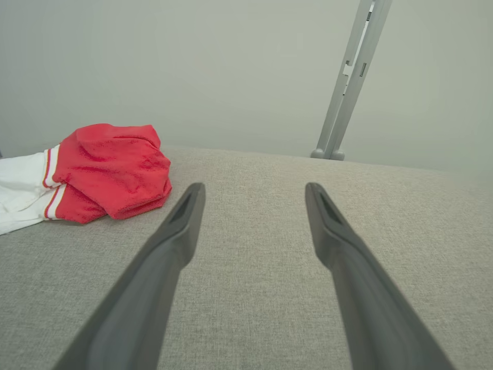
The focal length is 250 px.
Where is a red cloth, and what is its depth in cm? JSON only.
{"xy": [111, 163], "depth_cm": 26.5}
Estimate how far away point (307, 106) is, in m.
0.702
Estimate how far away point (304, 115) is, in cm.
71.6
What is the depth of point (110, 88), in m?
0.644
